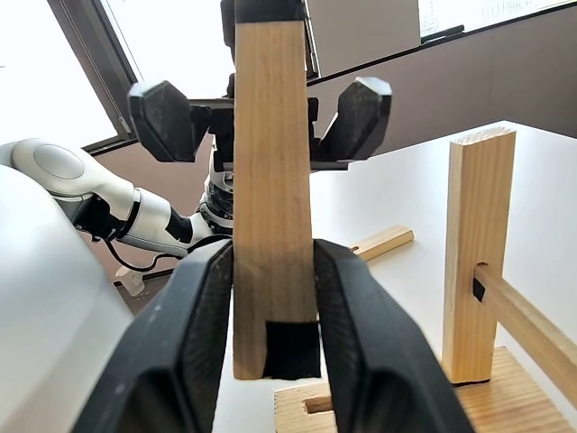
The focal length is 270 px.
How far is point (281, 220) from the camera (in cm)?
9.9
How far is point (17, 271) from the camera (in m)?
0.216
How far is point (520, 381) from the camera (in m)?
0.233
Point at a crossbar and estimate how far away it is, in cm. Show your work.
Location: (522, 317)
Edges: (518, 344), (547, 318)
Span in the image = sqrt((547 - 518)^2 + (344 - 318)^2) = 39 px
Real span: about 2.5 cm
Distance from the camera = focal length * real span / span in the image = 270 * 2.5 / 39 = 17.3 cm
